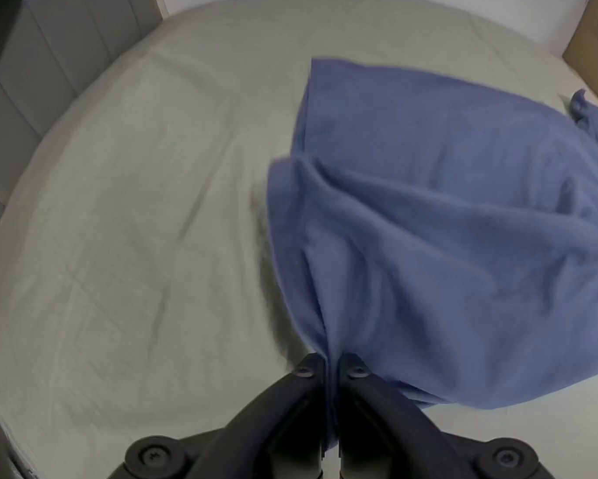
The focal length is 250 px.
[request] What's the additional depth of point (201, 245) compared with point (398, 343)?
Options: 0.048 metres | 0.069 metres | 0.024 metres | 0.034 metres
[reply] 0.034 metres
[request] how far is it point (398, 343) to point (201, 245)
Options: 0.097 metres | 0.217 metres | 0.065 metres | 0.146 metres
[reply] 0.146 metres
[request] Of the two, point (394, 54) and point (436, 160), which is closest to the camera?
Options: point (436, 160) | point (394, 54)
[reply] point (436, 160)
